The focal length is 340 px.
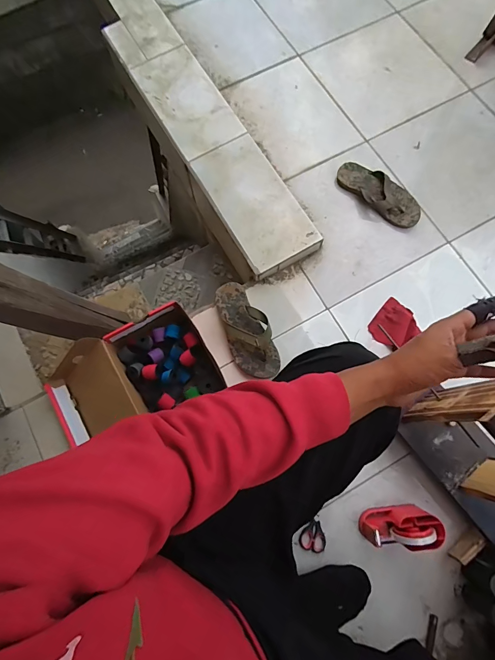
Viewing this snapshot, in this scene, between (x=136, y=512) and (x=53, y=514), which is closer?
(x=53, y=514)

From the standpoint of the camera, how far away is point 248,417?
0.36m

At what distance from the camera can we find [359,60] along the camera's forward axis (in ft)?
3.78

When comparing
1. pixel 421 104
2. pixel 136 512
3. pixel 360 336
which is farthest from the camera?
pixel 421 104

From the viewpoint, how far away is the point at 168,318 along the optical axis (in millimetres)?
834

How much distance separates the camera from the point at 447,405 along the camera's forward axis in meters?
0.63

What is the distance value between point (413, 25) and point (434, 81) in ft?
0.81

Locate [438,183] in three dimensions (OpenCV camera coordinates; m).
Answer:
(0.571, -0.437, 1.024)

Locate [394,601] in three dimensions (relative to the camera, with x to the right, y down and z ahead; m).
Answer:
(0.314, 0.580, 0.732)

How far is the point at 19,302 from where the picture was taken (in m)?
0.71

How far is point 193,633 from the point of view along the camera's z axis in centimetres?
29.0

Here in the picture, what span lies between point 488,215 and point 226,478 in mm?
1060

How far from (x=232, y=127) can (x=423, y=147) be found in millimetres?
594

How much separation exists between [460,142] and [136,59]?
1.05m

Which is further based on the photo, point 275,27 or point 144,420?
point 275,27

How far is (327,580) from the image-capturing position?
0.74 m

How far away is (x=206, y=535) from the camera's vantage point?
452mm

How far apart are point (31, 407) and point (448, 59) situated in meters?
1.65

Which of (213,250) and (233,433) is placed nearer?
(233,433)

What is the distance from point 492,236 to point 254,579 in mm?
1034

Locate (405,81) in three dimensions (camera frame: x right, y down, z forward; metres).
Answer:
(0.520, -0.818, 1.128)

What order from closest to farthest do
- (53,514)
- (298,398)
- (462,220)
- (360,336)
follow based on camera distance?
(53,514) < (298,398) < (360,336) < (462,220)

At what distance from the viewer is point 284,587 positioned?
45.1cm
